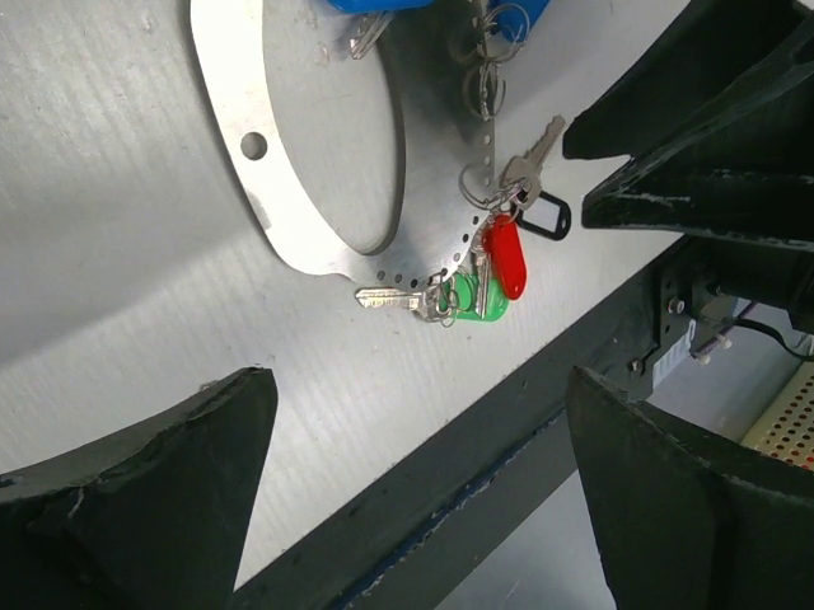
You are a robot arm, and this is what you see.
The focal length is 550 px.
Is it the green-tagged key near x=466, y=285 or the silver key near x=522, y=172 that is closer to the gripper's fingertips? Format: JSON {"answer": "green-tagged key"}
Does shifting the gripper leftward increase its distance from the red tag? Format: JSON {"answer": true}
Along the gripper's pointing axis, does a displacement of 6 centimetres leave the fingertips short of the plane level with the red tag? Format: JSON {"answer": true}
